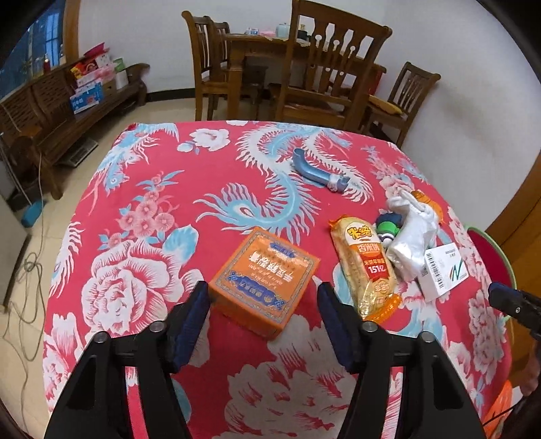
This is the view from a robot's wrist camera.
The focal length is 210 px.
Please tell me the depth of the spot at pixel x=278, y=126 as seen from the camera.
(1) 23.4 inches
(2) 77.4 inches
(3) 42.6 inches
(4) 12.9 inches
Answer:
4
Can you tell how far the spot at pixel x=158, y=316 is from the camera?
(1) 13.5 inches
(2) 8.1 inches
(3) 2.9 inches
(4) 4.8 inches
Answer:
4
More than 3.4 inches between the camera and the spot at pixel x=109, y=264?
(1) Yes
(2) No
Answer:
1
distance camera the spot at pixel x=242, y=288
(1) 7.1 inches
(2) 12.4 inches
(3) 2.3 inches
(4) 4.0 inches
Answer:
4
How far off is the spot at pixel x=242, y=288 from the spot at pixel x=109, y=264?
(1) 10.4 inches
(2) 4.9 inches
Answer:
2
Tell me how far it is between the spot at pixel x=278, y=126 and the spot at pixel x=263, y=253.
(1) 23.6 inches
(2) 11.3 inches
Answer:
2
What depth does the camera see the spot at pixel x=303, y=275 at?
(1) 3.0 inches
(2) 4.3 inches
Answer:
2
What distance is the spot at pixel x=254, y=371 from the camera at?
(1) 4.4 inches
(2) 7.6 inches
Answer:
1
